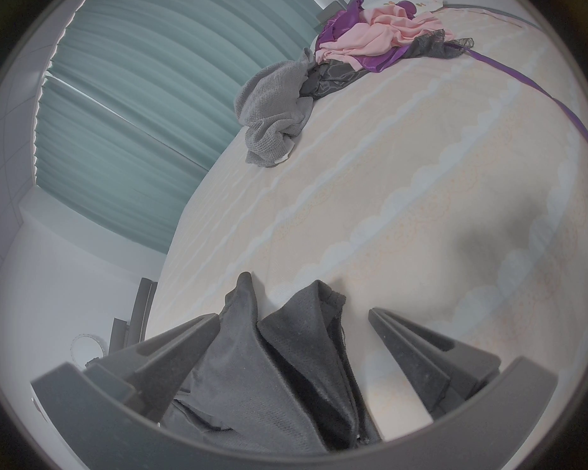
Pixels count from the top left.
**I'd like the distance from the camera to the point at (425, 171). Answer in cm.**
The depth is 9 cm.

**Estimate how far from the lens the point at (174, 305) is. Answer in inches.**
The point at (174, 305) sits about 14 in away.

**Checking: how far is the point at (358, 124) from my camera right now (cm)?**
Looks like 16 cm.

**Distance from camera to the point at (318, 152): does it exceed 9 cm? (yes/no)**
yes

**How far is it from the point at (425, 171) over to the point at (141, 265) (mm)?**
Estimated: 2810 mm.

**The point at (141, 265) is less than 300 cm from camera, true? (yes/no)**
yes

